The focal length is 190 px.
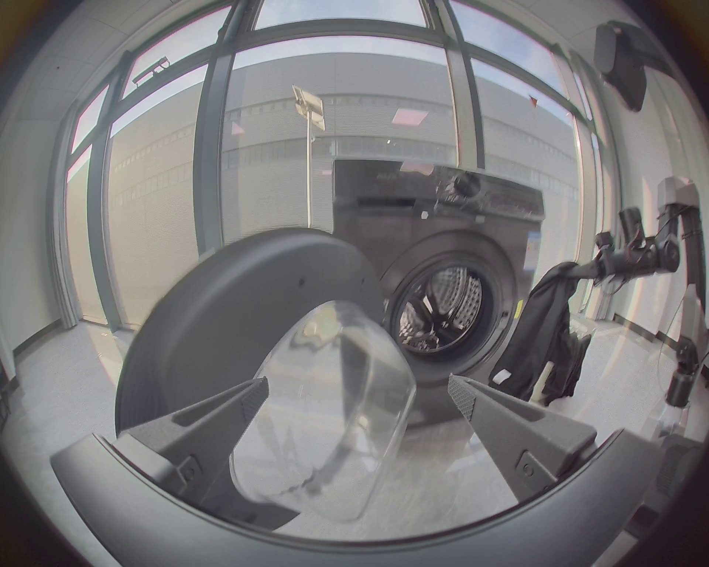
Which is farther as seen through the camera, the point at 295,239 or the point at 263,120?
the point at 263,120

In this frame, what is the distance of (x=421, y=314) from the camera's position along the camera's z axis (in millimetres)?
790

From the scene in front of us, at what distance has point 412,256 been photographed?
0.412 metres

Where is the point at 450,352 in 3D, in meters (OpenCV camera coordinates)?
(0.309, 0.221, 0.554)

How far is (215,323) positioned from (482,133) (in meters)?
1.317

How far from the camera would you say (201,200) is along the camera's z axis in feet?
2.624

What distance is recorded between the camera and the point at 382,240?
0.394m

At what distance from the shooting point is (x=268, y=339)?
0.146 metres

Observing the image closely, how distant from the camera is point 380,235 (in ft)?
1.282

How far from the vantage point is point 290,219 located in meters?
0.986

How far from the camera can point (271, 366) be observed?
0.485 feet

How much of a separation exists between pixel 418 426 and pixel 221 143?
1.724 meters

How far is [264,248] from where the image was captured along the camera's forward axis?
5.41 inches

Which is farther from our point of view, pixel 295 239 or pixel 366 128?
pixel 366 128

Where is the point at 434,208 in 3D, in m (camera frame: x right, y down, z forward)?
(0.171, -0.160, 0.373)

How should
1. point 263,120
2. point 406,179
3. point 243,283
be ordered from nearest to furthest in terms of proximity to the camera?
point 243,283, point 406,179, point 263,120

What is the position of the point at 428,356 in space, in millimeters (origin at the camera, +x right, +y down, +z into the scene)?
(232, 228, 553)

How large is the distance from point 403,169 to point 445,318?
667 millimetres

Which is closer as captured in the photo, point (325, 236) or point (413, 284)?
point (325, 236)

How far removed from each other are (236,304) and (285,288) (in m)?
0.044

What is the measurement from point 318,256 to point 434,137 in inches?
46.31

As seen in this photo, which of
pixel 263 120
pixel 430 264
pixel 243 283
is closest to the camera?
pixel 243 283

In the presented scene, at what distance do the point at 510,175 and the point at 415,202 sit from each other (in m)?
1.130
